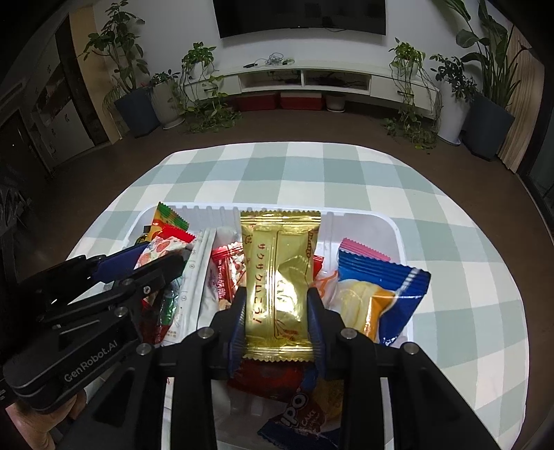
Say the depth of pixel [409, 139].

~46.9 inches

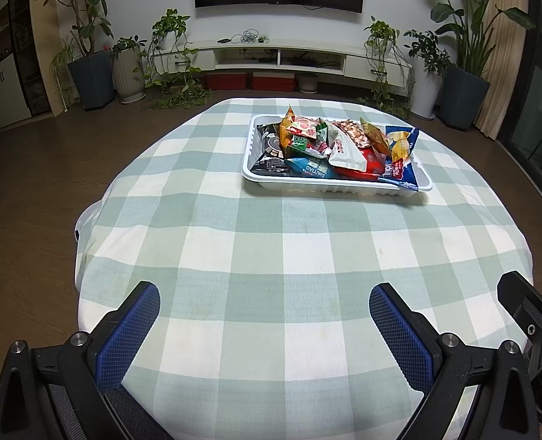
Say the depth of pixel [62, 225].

~36.2 inches

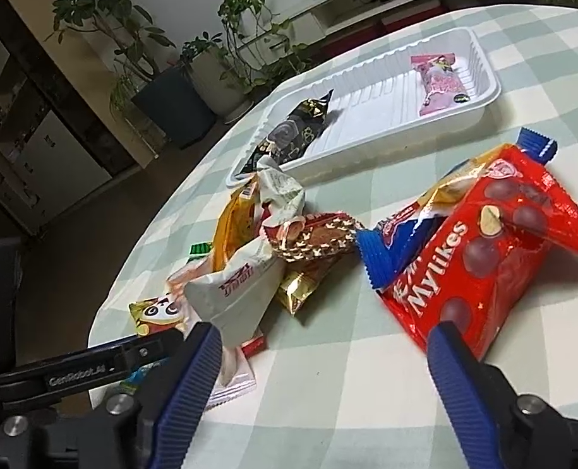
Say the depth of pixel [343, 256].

~10.5 inches

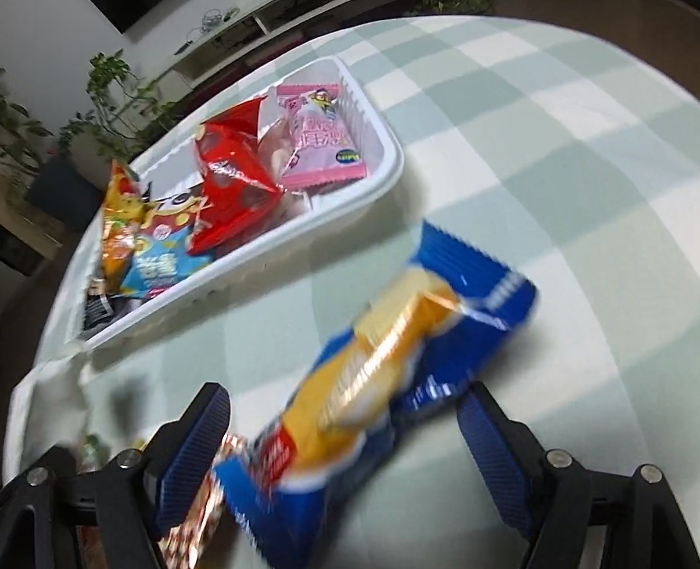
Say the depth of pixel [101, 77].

~52.4 inches

